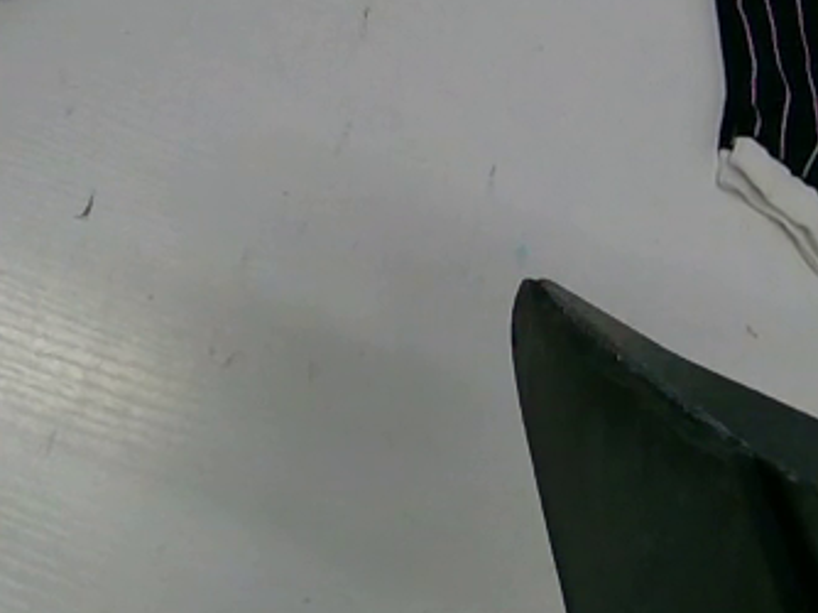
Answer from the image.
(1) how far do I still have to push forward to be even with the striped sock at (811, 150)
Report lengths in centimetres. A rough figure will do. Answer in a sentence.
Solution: Along where the gripper points, the separation between its tips and the striped sock at (811, 150) is 20 cm.
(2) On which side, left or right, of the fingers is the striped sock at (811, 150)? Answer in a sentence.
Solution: In this image, the striped sock at (811, 150) sits on the gripper's right.
